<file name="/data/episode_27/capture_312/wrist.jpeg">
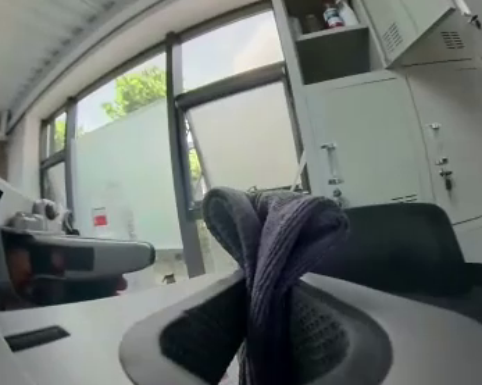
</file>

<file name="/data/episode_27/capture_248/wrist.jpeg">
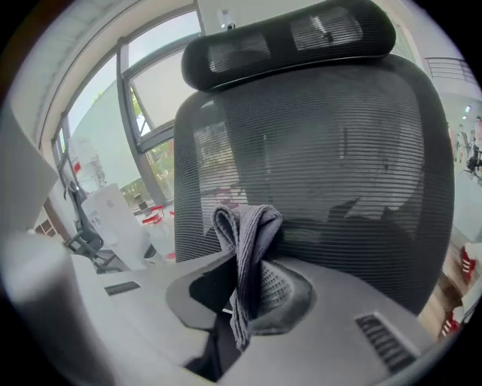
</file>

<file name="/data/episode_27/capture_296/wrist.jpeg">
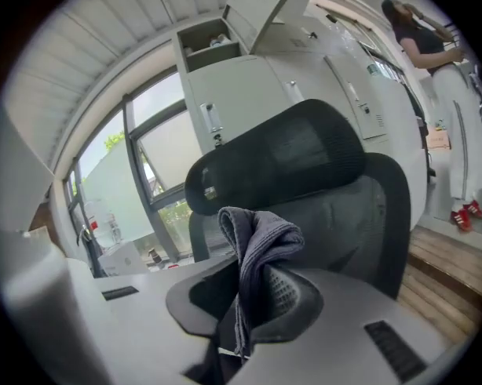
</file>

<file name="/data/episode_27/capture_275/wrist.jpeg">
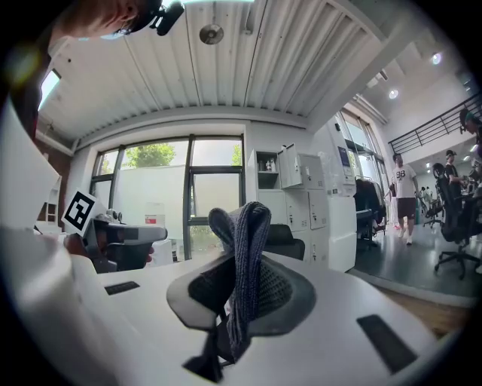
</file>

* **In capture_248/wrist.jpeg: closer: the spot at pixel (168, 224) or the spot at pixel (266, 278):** spot at pixel (266, 278)
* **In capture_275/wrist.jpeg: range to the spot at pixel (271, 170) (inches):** 52.3
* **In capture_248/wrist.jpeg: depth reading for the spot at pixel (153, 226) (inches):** 27.2
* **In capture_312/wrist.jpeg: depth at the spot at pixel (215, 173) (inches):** 64.2
